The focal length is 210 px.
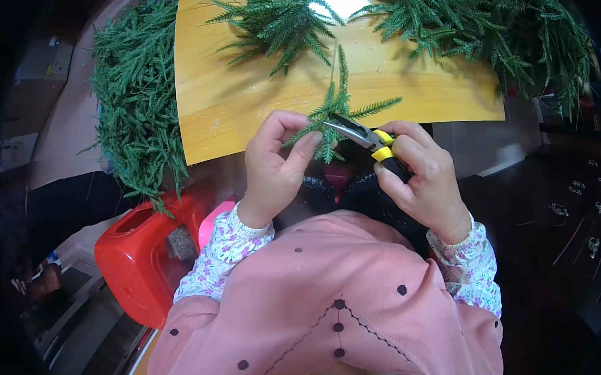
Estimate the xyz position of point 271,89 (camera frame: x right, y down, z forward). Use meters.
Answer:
(-0.041, -0.133, 0.258)

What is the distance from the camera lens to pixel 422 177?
0.558 ft

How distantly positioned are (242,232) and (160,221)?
41.8 cm

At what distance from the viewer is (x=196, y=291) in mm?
242

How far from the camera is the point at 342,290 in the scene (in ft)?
0.585

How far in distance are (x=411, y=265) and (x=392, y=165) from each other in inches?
4.52

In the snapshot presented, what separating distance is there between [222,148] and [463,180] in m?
0.940

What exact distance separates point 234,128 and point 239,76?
7.5 centimetres

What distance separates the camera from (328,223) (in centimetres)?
31.1

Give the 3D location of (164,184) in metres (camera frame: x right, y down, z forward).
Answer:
(-0.659, -0.018, 0.857)

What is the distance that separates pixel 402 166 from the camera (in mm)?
197

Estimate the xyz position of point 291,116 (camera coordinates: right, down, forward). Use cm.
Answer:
(-0.9, -6.5, 18.5)

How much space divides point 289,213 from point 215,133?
0.184 meters

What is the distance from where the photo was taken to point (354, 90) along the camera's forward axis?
25.8 centimetres

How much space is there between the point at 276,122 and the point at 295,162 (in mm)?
42

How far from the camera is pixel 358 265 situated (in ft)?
0.649

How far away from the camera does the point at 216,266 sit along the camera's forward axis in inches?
9.73

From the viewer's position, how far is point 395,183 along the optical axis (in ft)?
0.645

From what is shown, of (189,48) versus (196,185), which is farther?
(196,185)
